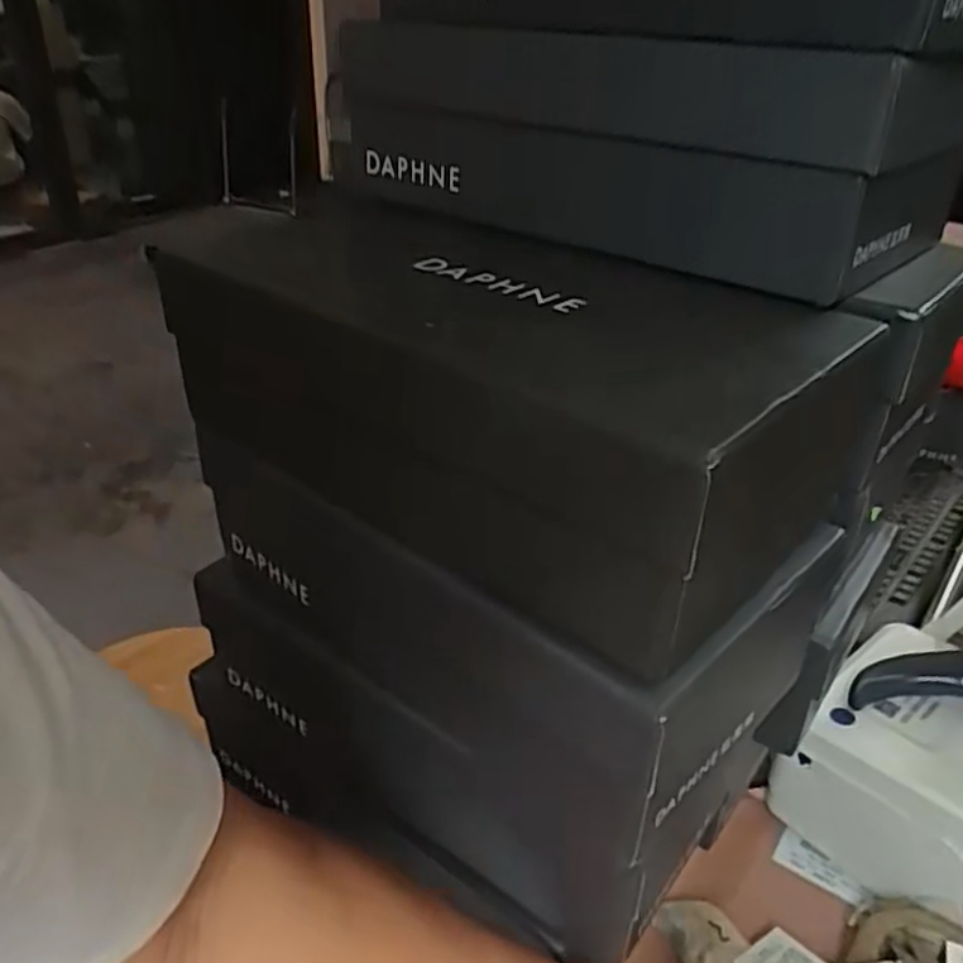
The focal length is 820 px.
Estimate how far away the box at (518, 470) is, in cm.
37.8
